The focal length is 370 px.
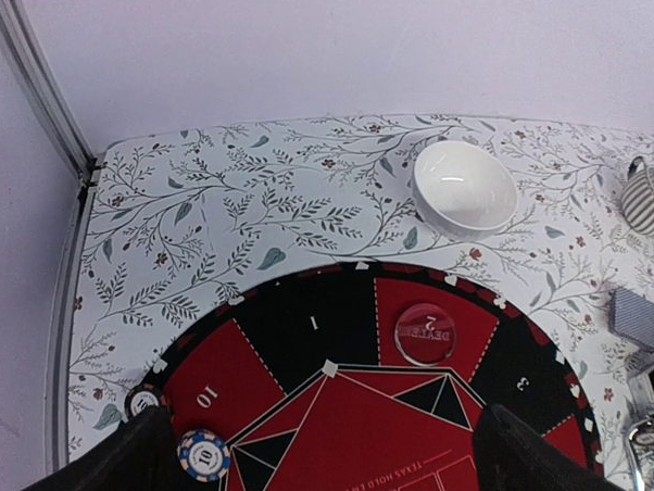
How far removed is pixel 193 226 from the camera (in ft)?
1.248

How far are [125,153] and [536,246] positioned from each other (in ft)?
1.751

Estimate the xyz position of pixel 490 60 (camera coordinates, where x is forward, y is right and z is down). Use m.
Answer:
(0.422, 0.220, -0.248)

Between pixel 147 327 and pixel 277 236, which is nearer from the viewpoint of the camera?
pixel 147 327

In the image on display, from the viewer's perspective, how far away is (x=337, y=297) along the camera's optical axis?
0.351 meters

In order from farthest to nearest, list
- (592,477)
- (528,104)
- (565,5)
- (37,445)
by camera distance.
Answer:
(528,104)
(565,5)
(37,445)
(592,477)

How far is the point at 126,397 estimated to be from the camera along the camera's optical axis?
0.267 meters

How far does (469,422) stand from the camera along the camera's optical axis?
29.6 cm

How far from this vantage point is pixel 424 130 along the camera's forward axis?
482mm

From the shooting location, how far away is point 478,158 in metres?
0.383

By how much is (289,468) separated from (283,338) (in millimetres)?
117

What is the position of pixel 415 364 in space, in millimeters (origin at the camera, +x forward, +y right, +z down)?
(321, 81, 109)

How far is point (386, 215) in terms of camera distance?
0.404 meters

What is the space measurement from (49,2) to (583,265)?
69.0cm

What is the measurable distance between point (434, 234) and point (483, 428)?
1.059 feet

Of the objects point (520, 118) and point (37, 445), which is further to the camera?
point (520, 118)

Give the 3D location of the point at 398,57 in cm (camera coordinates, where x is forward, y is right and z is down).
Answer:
(41.0, 8.8, -23.1)

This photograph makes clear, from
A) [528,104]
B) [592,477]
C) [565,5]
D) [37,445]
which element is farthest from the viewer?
[528,104]

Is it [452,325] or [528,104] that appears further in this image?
[528,104]

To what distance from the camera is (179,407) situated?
286 millimetres

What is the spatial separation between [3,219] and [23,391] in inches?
7.08

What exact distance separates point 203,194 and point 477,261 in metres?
0.314

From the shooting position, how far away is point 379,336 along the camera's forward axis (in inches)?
13.14
